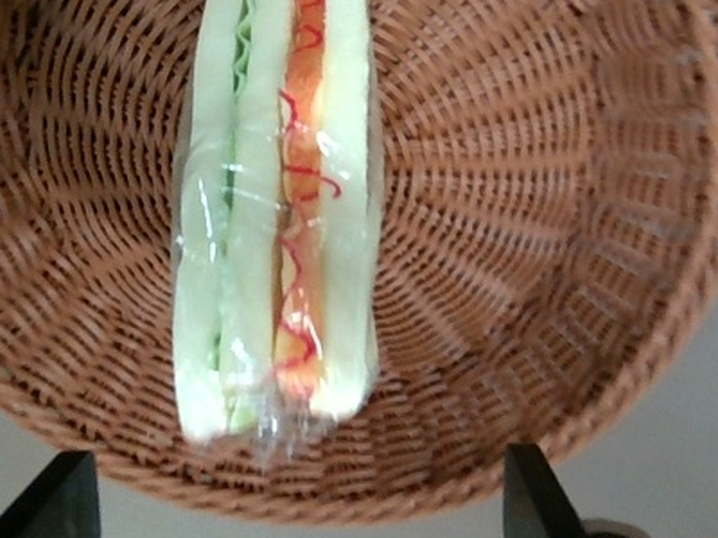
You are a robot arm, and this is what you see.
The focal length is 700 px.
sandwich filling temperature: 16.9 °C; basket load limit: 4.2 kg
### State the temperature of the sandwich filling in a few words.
16.9 °C

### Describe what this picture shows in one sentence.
A plastic-wrapped sandwich with a green layer and an orange filling topped with red squiggles lies in a round brown woven basket, with two dark gripper fingertips at the bottom edge.

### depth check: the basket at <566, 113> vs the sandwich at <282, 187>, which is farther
the basket

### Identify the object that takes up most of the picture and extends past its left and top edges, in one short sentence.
It is a brown woven basket.

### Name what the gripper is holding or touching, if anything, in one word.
Nothing

